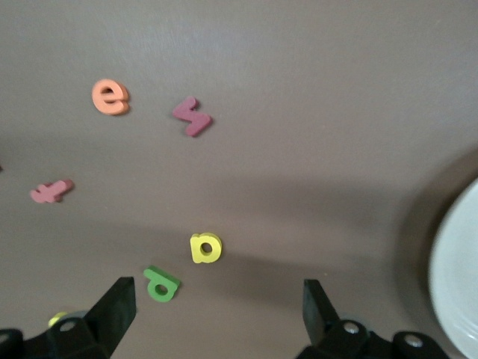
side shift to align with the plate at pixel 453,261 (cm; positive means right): 17.9
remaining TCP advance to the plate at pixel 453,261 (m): 0.059
